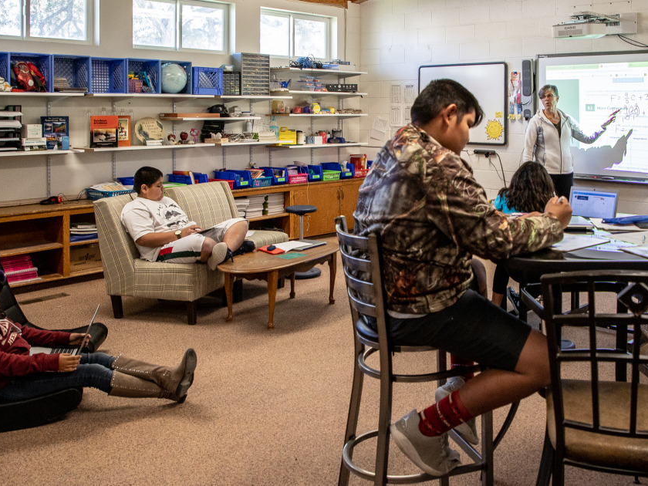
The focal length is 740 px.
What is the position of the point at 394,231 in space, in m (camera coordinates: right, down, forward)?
(0.18, -0.03, 1.90)

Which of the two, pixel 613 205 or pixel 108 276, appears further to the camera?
pixel 613 205

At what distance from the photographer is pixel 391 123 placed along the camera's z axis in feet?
26.5

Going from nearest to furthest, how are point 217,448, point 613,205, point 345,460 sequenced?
1. point 345,460
2. point 217,448
3. point 613,205

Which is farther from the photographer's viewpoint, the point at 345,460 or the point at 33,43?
the point at 33,43

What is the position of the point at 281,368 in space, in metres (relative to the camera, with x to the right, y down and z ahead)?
(-0.22, 0.65, 3.87)

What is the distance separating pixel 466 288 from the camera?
1.95 meters

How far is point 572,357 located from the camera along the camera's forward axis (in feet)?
5.29

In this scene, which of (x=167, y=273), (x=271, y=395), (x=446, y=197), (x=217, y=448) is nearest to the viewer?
(x=446, y=197)

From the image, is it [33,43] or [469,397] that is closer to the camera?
[469,397]

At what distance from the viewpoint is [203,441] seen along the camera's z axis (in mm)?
3000

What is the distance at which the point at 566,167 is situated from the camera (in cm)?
599

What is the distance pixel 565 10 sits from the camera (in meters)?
6.49

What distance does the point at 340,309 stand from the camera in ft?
16.5

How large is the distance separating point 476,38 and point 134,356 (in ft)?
15.8

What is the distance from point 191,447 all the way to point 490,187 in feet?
16.7

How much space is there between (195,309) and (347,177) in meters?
3.48

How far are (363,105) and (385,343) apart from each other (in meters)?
6.56

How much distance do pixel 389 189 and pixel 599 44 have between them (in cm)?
513

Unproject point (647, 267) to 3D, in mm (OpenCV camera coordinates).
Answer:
(794, 60, 1772)

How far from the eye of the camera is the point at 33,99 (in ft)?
19.1

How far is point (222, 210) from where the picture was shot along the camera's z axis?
5.66 metres

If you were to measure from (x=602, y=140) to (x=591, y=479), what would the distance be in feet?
14.5
